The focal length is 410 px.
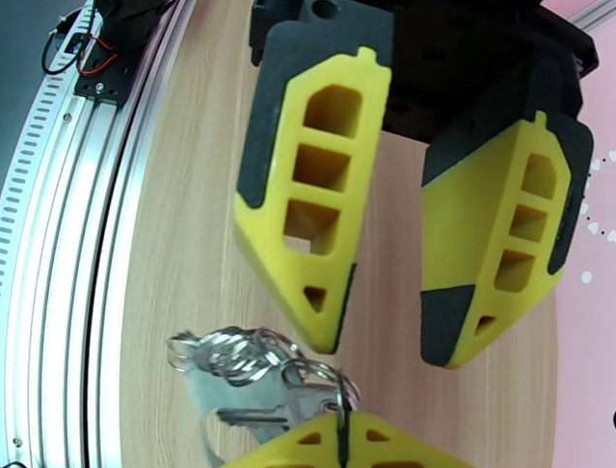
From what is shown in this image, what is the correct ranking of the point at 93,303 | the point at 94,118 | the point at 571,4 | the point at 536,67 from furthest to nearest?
the point at 571,4
the point at 94,118
the point at 93,303
the point at 536,67

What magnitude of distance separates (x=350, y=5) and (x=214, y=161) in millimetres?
380

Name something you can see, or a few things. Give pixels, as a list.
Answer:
- keys (307,402)
- keyring (254,355)

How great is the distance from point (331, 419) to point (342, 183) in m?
0.05

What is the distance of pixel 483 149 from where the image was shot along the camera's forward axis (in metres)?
0.10

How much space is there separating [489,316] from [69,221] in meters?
0.40

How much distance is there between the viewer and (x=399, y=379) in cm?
46.7

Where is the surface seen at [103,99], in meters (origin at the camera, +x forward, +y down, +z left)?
(0.394, -0.150, 0.235)

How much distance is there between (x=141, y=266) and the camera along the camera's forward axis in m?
0.38

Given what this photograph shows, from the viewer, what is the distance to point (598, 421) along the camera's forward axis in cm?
50.1

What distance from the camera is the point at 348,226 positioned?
8.2cm

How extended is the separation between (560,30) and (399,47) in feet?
0.16

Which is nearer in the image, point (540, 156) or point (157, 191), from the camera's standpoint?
point (540, 156)

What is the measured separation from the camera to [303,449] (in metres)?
0.07

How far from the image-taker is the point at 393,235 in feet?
1.70

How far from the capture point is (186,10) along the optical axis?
0.47 metres

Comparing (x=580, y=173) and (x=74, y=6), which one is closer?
(x=580, y=173)

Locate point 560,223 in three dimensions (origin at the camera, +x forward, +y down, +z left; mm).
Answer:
(83, -2, -61)
